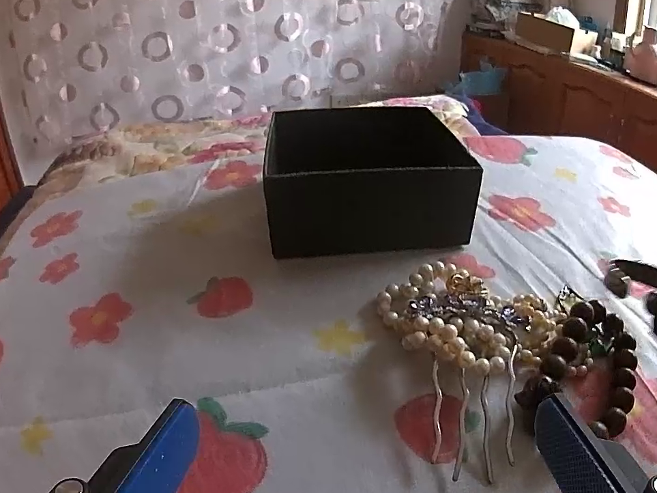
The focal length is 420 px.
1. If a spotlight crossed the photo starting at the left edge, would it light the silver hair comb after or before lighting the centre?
after
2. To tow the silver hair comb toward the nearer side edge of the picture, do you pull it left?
no
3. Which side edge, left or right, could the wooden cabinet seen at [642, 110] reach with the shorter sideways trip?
right
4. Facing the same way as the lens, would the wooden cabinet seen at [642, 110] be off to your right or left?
right
